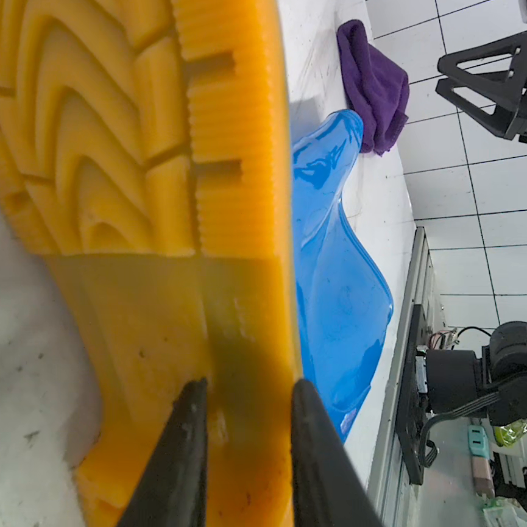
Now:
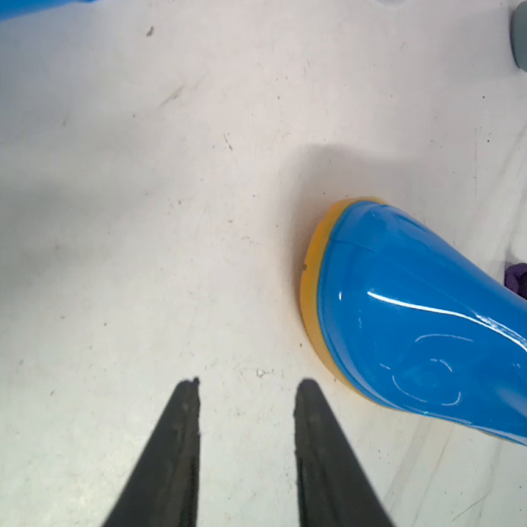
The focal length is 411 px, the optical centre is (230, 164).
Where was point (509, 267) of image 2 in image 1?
[338, 28]
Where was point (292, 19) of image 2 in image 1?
out of view
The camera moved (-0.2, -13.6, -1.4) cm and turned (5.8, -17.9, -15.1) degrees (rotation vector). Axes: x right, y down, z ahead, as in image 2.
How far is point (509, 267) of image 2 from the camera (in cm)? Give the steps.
Same point in image 1: (338, 28)
Lens distortion: small, but non-square pixels can throw off triangulation
Depth by eye: about 41.4 cm
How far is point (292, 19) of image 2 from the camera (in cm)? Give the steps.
Same point in image 1: out of view, so can't triangulate
Depth by eye: about 19.1 cm
